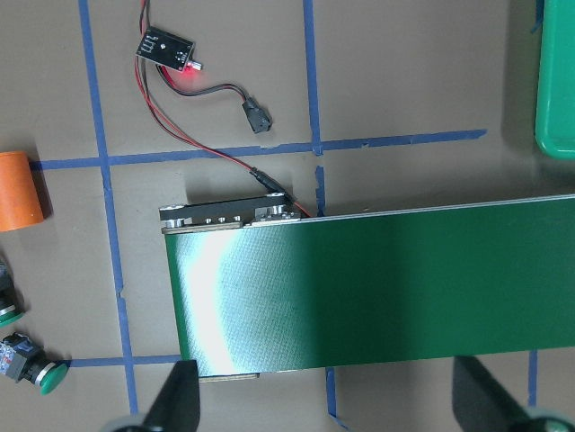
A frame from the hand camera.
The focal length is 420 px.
The orange cylinder is on the left or the right of the end effector?
Options: right | left
left
Is the orange cylinder still farther away than 100 mm along the line the tool tip is pointing?
Options: Yes | No
Yes
For alignment with the orange cylinder, how much vertical motion in the tool frame does the gripper need?
Options: down: 33 mm | up: 33 mm
up: 33 mm
